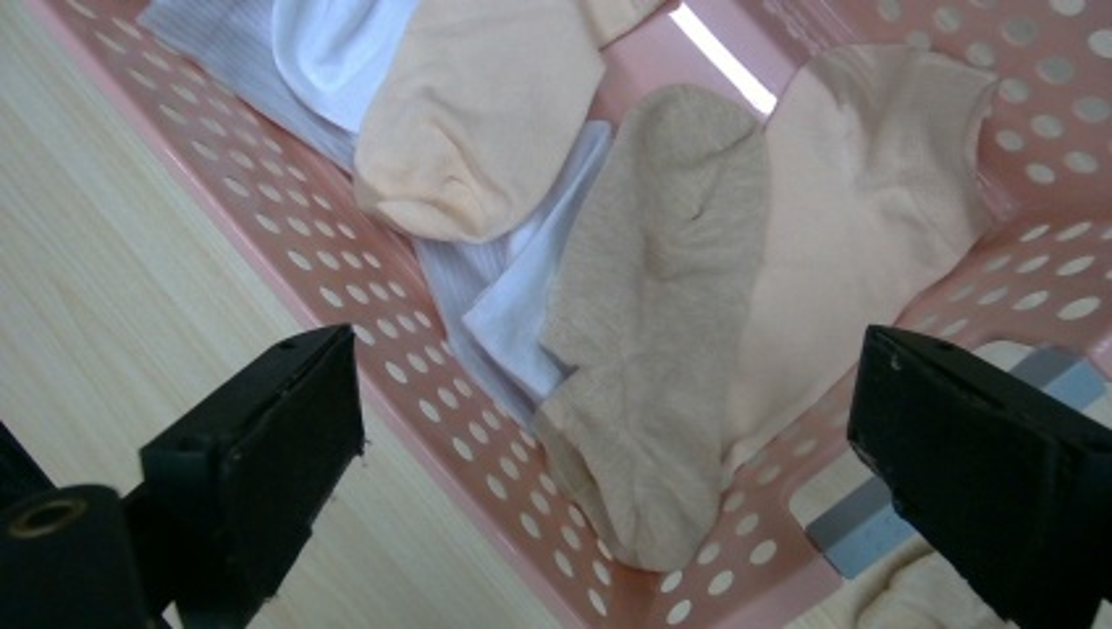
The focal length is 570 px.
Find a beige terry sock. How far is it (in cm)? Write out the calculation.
Position in the image: (662, 255)
Edge pixels: (609, 546), (686, 88)
Apparent span = √((686 - 609)² + (546 - 88)²) = 464 px
Physical span ≈ 16.3 cm
Distance = focal length · physical span / apparent span = 570 · 16.3 / 464 = 20.0 cm
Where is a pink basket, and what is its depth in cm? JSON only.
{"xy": [1024, 294], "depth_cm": 16.7}
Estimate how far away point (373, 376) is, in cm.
15.8
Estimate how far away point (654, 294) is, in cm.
20.5
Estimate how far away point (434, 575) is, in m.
0.246
